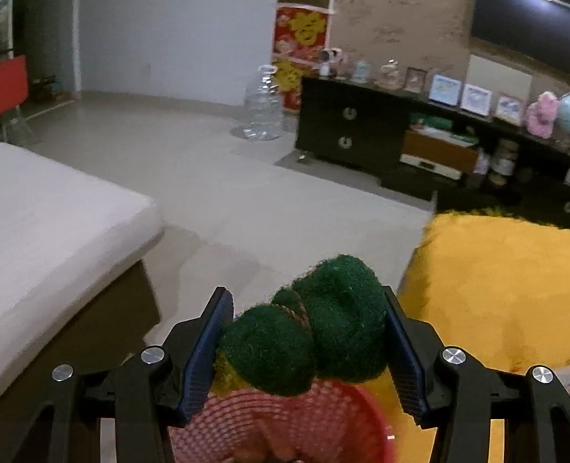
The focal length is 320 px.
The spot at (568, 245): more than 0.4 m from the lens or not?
Yes
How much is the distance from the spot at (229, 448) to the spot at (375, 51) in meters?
1.81
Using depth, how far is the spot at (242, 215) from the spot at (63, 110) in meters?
2.65
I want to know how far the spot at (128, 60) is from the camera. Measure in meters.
2.28
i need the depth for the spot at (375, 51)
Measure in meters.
1.50
